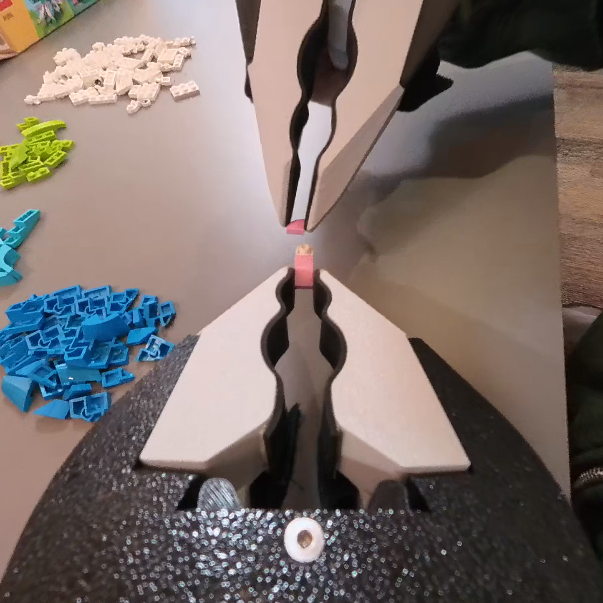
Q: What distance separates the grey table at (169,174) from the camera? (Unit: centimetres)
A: about 25.4 centimetres
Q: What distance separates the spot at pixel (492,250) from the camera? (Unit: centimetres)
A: about 20.1 centimetres
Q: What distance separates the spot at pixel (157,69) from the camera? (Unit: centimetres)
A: about 33.2 centimetres
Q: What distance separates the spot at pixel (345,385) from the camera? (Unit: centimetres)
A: about 8.0 centimetres
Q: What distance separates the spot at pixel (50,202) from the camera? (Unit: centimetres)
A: about 24.3 centimetres
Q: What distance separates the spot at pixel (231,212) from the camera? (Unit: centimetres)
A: about 22.9 centimetres
